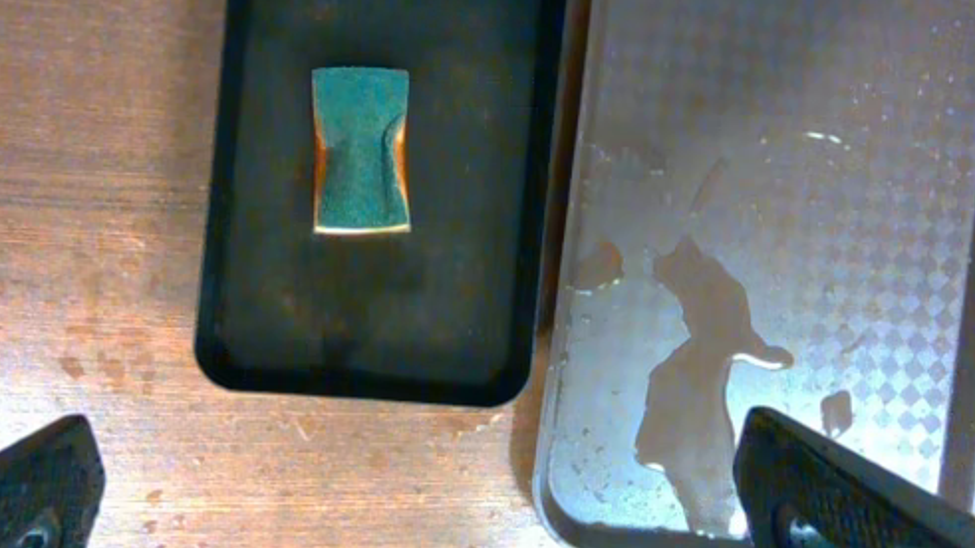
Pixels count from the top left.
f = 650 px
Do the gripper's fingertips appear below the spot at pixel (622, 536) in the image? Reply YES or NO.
NO.
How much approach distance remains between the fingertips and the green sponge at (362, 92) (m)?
The green sponge at (362, 92): 0.291 m.
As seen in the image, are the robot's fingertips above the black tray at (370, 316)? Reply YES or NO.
NO.
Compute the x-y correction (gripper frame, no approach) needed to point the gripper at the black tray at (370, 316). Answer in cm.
To center the black tray at (370, 316) on the tool axis, the gripper moves 3.3 cm left and 15.6 cm down.
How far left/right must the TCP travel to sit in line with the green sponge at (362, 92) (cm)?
Roughly 3.6 cm left for the green sponge at (362, 92).
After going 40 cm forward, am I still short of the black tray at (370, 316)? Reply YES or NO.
NO
